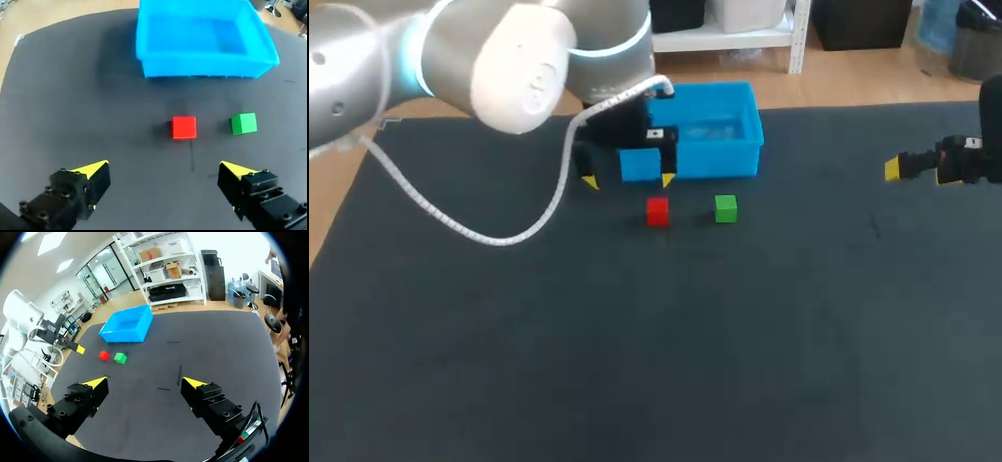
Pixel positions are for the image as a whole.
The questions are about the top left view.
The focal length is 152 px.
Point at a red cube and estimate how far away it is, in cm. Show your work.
Pixel: (184, 127)
Edges: (171, 128), (196, 128)
Apparent size = 196 - 171 = 25 px
Real size ≈ 3.4 cm
Distance from the camera = focal length × real size / apparent size = 152 × 3.4 / 25 = 20.7 cm
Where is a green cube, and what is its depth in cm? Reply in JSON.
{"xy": [243, 123], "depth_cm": 20.1}
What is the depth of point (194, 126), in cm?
19.9
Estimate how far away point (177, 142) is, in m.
0.220
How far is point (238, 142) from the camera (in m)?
0.222
